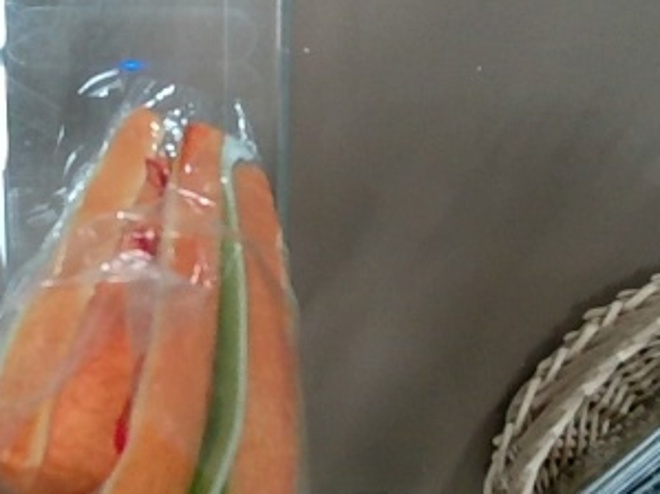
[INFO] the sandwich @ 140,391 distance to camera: 13.6 cm
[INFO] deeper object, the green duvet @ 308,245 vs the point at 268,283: not in view
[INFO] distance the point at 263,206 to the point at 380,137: 19.1 cm
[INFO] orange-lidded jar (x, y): not in this picture
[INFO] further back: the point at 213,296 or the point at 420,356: the point at 420,356
